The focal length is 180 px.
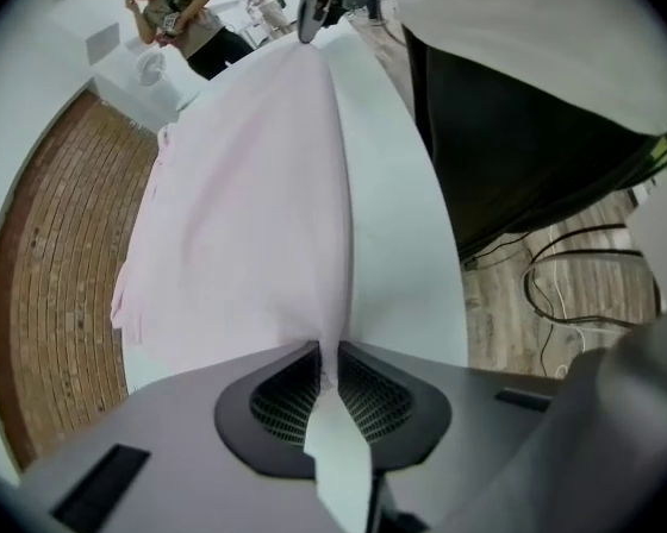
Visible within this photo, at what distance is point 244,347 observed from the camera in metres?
0.14

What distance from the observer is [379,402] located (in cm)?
7.6

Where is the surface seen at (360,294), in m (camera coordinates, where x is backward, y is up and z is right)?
(-0.129, -0.020, 0.019)

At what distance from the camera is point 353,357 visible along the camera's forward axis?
0.09 m

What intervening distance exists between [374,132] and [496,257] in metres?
0.98

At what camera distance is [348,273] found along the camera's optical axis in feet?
0.43

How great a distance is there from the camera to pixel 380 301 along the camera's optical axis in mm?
127

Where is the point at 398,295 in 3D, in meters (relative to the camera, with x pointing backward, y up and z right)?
(-0.126, -0.021, 0.047)

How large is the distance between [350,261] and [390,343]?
68 mm

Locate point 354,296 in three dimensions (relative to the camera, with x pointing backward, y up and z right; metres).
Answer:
(-0.130, -0.022, 0.015)

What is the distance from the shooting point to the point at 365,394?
86 mm

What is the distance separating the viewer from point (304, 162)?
0.14 metres

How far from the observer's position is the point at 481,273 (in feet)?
2.41

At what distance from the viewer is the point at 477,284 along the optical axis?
729mm
